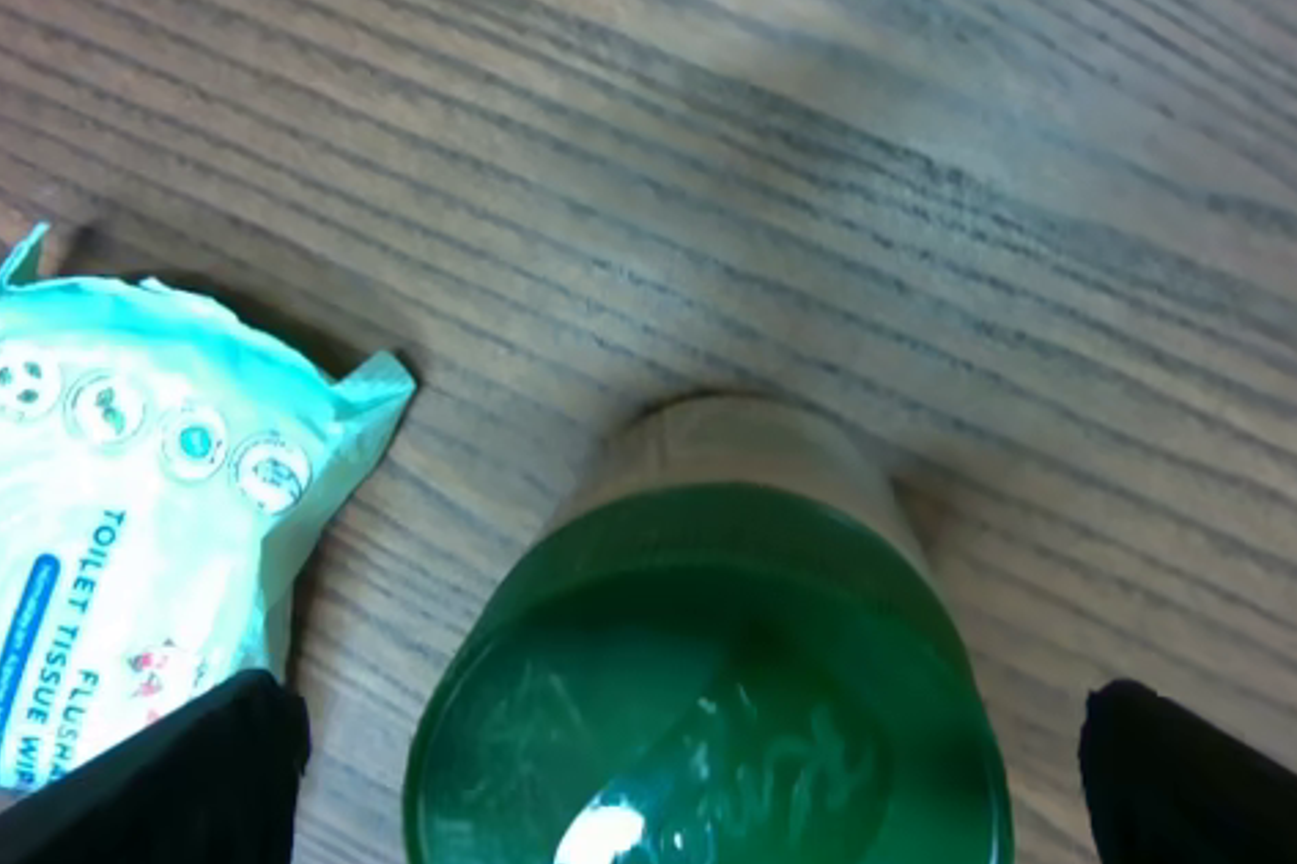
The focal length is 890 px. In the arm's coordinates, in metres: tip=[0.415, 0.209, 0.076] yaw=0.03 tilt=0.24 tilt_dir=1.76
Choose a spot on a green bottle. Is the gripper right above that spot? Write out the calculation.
Green bottle: at (703, 725)
Spot straight below the gripper: (709, 723)
Error right in the picture: about 0.000 m
Error up in the picture: about 0.002 m
Picture right, in the arm's axes = (cos(yaw), sin(yaw)) = (cos(0.03), sin(0.03)) = (1.000, 0.030)
Picture up, in the arm's axes = (-sin(yaw), cos(yaw)) = (-0.030, 1.000)
Move = error right * picture right + error up * picture up = 0.000 * (1.000, 0.030) + 0.002 * (-0.030, 1.000) = (0.000, 0.002) m
New position = tip + move = (0.415, 0.209) + (0.000, 0.002) = (0.415, 0.211) m
Distance to move = sqrt(0.000^2 + 0.002^2) = 0.002 m
Lined up (within 0.02 m)? 0.002 < 0.02, so yes
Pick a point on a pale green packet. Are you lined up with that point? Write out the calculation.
Pale green packet: at (154, 464)
Spot straight below the gripper: (709, 723)
Error right in the picture: about -0.100 m
Error up in the picture: about 0.011 m
Picture right, in the arm's axes = (cos(yaw), sin(yaw)) = (cos(0.03), sin(0.03)) = (1.000, 0.030)
Picture up, in the arm's axes = (-sin(yaw), cos(yaw)) = (-0.030, 1.000)
Move = error right * picture right + error up * picture up = -0.100 * (1.000, 0.030) + 0.011 * (-0.030, 1.000) = (-0.100, 0.008) m
New position = tip + move = (0.415, 0.209) + (-0.100, 0.008) = (0.315, 0.217) m
Distance to move = sqrt((-0.100)^2 + 0.008^2) = 0.100 m
Lined up (within 0.02 m)? 0.100 >= 0.02, so no
